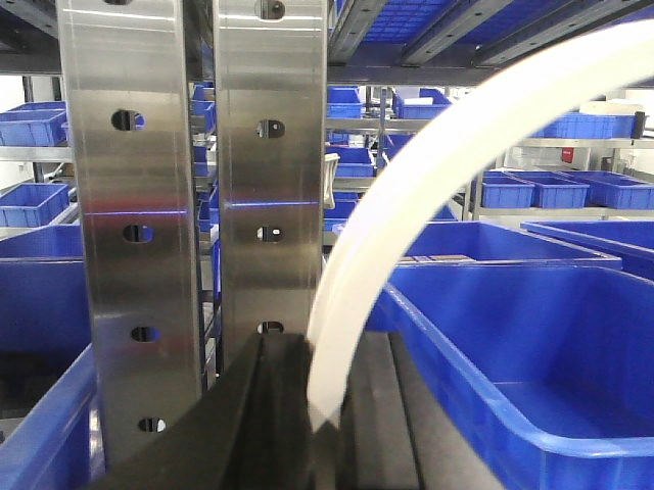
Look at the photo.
(1) At what distance from the camera does the point at (266, 305) appear? Reply in plain English.
Solution: From where the picture was taken, the point at (266, 305) is about 230 mm away.
(2) At what distance from the camera does the point at (513, 38) appear? Reply in plain English.
Solution: From where the picture was taken, the point at (513, 38) is about 800 mm away.
(3) At what distance from the camera does the point at (436, 335) appear? Reply in plain English.
Solution: From where the picture was taken, the point at (436, 335) is about 372 mm away.
(4) At what distance from the camera does the point at (437, 240) appear? Reply in plain English.
Solution: From where the picture was taken, the point at (437, 240) is about 1040 mm away.
